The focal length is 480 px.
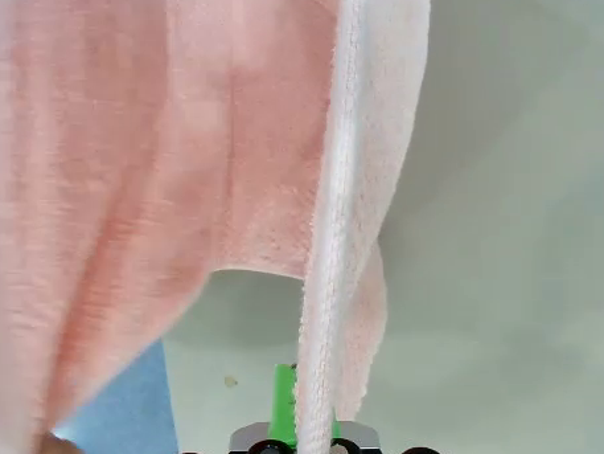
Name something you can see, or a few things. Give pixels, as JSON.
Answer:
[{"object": "towel", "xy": [323, 273]}]

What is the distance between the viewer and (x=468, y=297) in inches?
18.38

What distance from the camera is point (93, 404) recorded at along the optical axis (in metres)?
1.973

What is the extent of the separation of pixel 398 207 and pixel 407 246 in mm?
42

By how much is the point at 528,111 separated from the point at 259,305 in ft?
1.187

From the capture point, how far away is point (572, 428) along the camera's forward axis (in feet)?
1.447

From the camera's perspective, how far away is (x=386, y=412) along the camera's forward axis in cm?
51.9

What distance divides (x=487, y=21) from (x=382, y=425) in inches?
17.91

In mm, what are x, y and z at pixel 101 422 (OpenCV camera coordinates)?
(-948, 899, 1979)

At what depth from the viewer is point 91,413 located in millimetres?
1995

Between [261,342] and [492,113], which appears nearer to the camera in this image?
[492,113]

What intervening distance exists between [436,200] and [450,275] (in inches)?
3.07

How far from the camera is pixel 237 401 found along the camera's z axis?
590 mm

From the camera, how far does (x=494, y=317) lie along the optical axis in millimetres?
460

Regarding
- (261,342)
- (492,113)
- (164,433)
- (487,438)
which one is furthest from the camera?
(164,433)

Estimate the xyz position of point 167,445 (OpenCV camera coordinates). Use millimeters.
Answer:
(-580, 919, 1840)

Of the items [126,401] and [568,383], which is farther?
[126,401]

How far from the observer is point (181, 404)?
626mm
